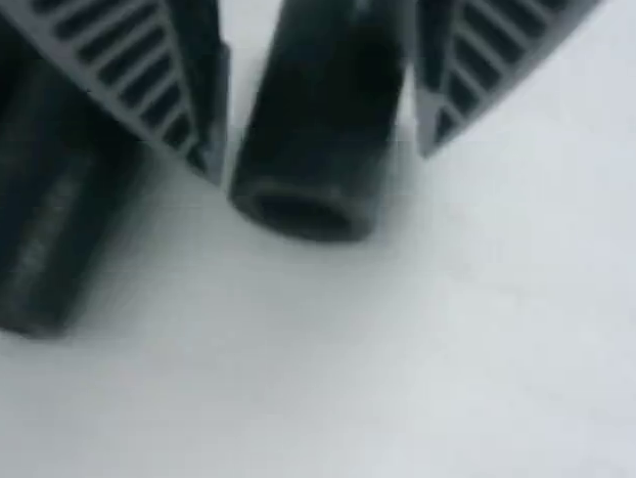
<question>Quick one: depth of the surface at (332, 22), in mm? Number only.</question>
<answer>98</answer>
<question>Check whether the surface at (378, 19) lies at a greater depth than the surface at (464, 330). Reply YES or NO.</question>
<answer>NO</answer>
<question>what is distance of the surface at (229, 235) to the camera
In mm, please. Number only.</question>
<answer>136</answer>
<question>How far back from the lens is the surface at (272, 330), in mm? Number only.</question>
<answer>143</answer>
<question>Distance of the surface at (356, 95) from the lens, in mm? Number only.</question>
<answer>97</answer>
